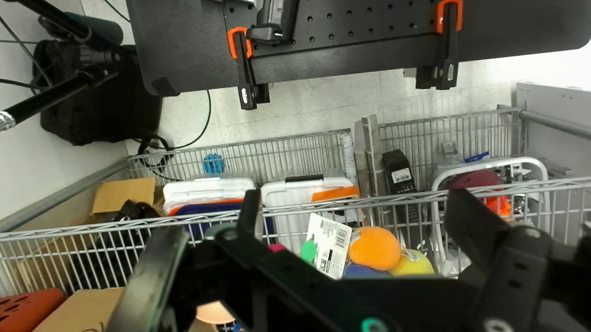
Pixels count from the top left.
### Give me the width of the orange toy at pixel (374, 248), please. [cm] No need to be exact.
8 centimeters.

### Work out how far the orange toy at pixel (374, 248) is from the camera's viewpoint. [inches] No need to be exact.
21 inches.

